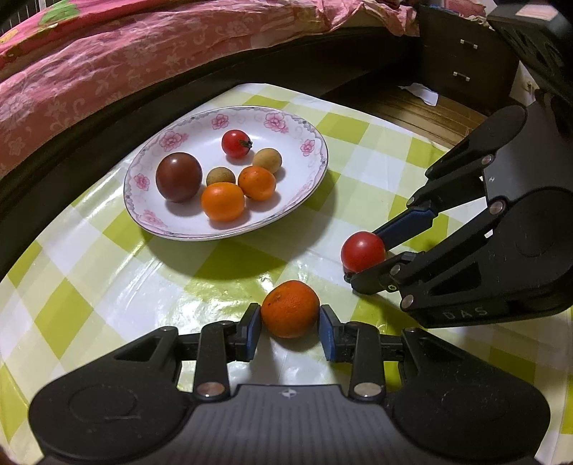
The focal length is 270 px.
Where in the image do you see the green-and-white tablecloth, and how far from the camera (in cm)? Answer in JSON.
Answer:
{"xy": [107, 286], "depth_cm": 17.3}

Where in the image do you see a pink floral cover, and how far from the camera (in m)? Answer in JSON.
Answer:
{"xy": [107, 54], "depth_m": 0.184}

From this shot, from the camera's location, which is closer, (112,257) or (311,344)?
(311,344)

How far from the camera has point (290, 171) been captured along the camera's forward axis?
0.231m

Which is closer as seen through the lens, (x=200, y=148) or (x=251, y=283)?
(x=251, y=283)

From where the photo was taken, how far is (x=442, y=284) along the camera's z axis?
0.304 ft

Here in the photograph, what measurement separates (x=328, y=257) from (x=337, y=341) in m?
0.091

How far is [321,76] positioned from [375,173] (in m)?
0.419

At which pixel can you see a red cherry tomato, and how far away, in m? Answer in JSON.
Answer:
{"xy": [235, 143], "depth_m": 0.232}

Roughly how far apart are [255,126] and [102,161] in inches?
7.16

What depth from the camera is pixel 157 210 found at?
20.3 centimetres

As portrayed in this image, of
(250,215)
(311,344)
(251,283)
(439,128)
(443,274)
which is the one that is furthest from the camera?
(439,128)

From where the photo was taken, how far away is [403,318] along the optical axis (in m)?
0.163

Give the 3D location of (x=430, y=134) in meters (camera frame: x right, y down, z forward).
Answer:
(0.509, -0.406, 0.793)

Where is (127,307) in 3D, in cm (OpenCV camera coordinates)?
(-11.7, 4.3, 16.5)

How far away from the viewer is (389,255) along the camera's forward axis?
0.191m

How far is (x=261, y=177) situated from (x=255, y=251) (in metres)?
0.056

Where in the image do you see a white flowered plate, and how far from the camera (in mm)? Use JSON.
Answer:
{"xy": [315, 143], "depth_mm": 222}

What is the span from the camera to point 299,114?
0.304m

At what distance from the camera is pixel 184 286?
0.583 ft

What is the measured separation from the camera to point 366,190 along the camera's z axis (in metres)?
0.231

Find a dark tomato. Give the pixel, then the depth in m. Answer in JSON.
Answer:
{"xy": [178, 176], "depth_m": 0.191}

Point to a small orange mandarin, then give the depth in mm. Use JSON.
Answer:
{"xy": [290, 309], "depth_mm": 142}
